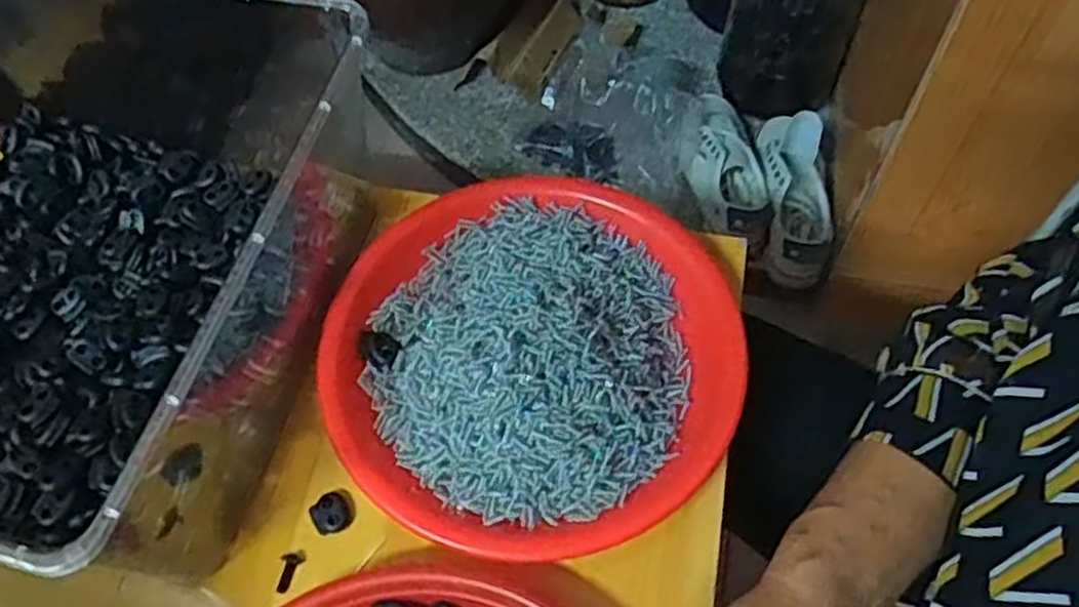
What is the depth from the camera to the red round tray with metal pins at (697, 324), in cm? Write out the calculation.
Edges: (317, 365), (747, 365)
Real size across the view ≈ 23.3 cm
Size in pixels = 747 - 317 = 430 px
Focal length ≈ 820 px
Distance from the camera = focal length × real size / size in pixels = 820 × 23.3 / 430 = 44.4 cm
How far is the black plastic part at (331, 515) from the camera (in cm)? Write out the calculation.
Edges: (311, 521), (352, 504)
Real size across the view ≈ 2.3 cm
Size in pixels = √((352 - 311)² + (521 - 504)²) = 44 px
Distance from the camera = focal length × real size / size in pixels = 820 × 2.3 / 44 = 42.9 cm
